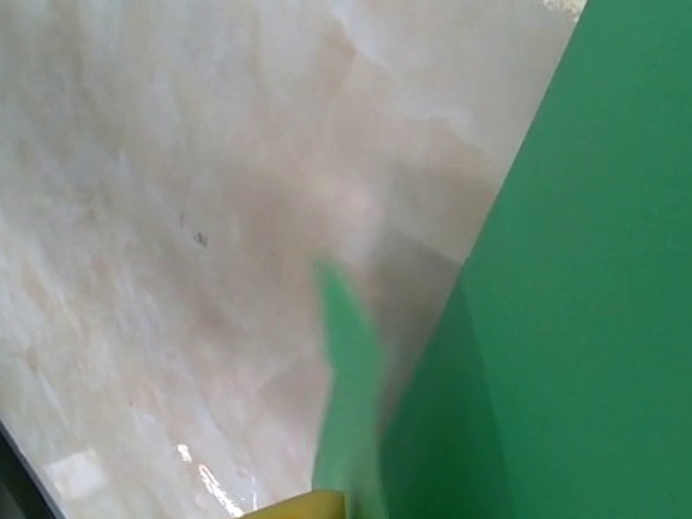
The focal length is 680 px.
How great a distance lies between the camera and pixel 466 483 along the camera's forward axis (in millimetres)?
128

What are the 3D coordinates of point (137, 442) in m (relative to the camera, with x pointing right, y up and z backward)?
(-0.070, -0.062, -0.236)

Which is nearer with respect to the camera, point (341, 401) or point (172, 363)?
point (341, 401)

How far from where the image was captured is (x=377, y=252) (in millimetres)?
138

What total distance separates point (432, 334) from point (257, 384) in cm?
6.4

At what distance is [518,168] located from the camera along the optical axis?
0.11 m

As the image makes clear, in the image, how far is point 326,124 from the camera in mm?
143

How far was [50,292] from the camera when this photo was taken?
0.27 metres

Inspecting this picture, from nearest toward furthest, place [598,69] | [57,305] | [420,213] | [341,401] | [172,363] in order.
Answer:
1. [598,69]
2. [420,213]
3. [341,401]
4. [172,363]
5. [57,305]

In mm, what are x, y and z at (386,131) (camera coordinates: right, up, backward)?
(8, 25, -131)

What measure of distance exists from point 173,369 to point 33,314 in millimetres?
107

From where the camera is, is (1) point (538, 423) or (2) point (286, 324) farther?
(2) point (286, 324)

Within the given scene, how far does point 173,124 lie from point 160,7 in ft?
0.10

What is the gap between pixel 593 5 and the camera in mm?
97

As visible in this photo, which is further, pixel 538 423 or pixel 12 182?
pixel 12 182

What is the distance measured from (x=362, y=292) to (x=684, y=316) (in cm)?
6.9

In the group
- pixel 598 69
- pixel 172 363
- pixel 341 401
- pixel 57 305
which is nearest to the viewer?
pixel 598 69

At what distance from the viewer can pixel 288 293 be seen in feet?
0.53

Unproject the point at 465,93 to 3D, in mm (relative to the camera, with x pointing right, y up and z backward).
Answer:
(21, 29, -116)

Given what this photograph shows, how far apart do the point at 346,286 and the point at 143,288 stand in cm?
9.1

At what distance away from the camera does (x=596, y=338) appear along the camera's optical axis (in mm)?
103

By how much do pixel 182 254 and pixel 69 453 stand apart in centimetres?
13.9

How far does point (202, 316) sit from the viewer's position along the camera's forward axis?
0.629 feet
